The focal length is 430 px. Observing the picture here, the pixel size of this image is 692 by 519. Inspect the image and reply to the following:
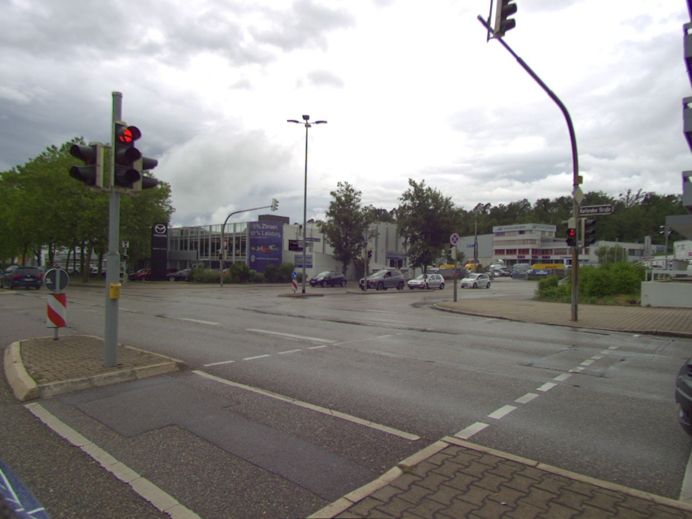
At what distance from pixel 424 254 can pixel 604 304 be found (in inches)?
1522

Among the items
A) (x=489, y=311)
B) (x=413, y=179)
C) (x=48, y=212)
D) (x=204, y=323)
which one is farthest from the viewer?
(x=413, y=179)

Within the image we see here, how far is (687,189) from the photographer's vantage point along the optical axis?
2276cm

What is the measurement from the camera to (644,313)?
14040 mm

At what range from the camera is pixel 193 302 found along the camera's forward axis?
18941 millimetres

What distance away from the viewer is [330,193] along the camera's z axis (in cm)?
4926

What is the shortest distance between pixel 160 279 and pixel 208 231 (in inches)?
412

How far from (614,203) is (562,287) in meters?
14.3

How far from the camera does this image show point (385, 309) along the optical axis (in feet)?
56.6

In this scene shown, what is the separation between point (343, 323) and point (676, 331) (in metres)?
8.26

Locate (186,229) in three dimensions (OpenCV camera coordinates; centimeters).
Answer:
(-2180, -399, 5870)

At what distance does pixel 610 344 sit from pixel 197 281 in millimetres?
36135

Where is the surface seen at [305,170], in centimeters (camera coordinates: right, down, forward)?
(-246, -520, 2586)

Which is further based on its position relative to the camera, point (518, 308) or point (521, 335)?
point (518, 308)

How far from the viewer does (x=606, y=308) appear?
52.1ft

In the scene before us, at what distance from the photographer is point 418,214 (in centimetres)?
5419

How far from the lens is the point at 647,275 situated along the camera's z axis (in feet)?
55.9

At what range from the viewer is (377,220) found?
48964 mm

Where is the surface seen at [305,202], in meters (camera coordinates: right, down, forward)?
(-2.45, -3.34, 25.98)

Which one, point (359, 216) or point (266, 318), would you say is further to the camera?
point (359, 216)

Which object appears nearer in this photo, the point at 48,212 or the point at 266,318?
the point at 266,318

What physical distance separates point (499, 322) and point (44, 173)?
1582 inches

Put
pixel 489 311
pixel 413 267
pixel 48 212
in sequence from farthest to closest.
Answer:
pixel 413 267 > pixel 48 212 > pixel 489 311
